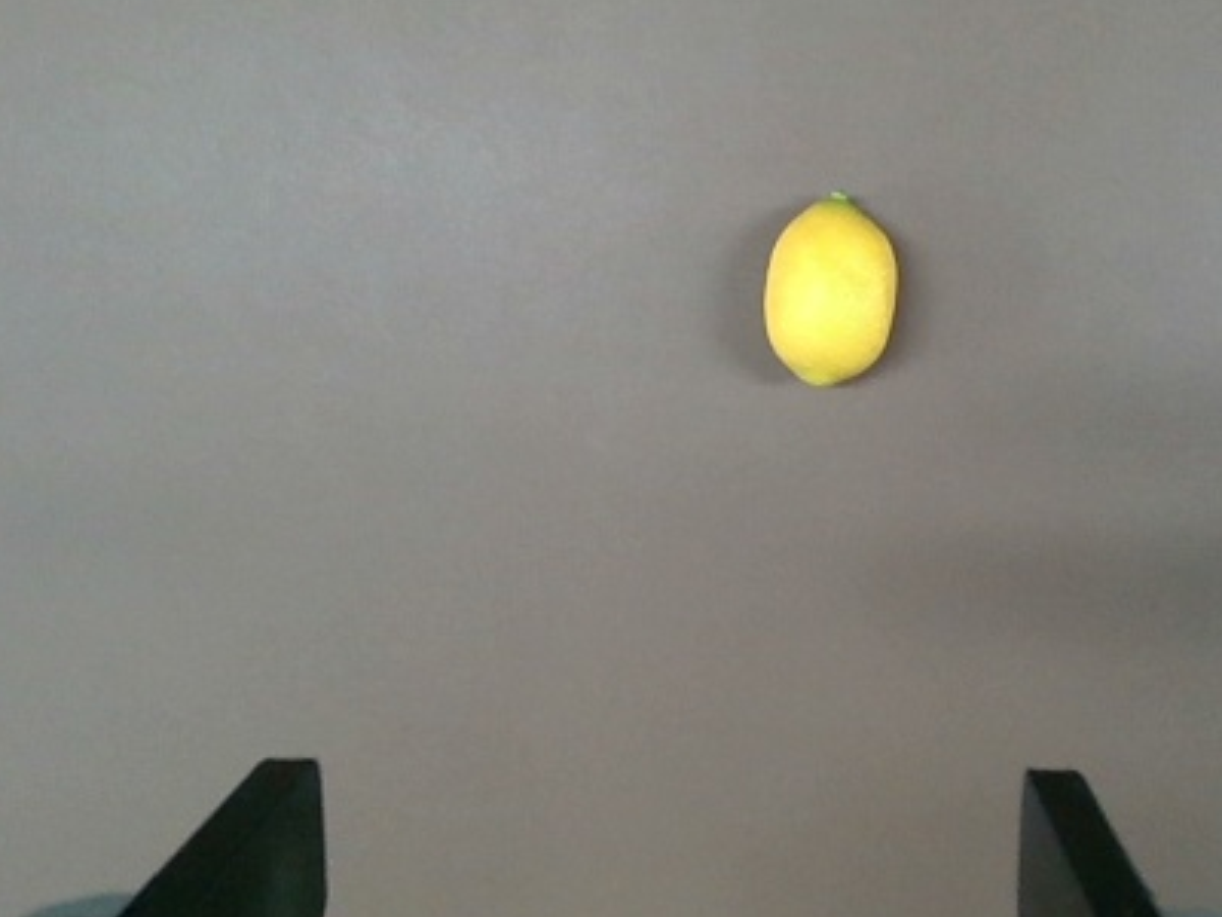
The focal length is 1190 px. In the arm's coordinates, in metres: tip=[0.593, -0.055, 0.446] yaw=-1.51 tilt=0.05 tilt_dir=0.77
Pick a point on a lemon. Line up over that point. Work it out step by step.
Lemon: at (832, 273)
Spot straight below the gripper: (759, 455)
Error right in the picture ≈ 0.038 m
Error up in the picture ≈ 0.091 m
Picture right, in the arm's axes = (cos(yaw), sin(yaw)) = (cos(-1.51), sin(-1.51)) = (0.061, -0.998)
Picture up, in the arm's axes = (-sin(yaw), cos(yaw)) = (0.998, 0.061)
Move = error right × picture right + error up × picture up = 0.038 × (0.061, -0.998) + 0.091 × (0.998, 0.061) = (0.093, -0.032) m
Target = tip + move = (0.593, -0.055) + (0.093, -0.032) = (0.686, -0.087) m
Distance to move = √(0.093² + (-0.032)²) = 0.098 m
Lined up before the move (within 0.02 m)? 0.098 ≥ 0.02, so no
